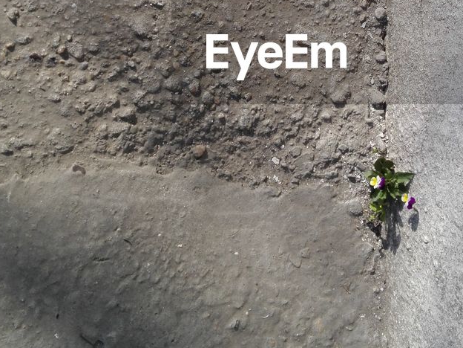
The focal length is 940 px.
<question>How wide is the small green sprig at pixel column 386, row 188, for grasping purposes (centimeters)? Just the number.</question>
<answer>6</answer>
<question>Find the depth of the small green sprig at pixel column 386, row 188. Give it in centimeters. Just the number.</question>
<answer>123</answer>
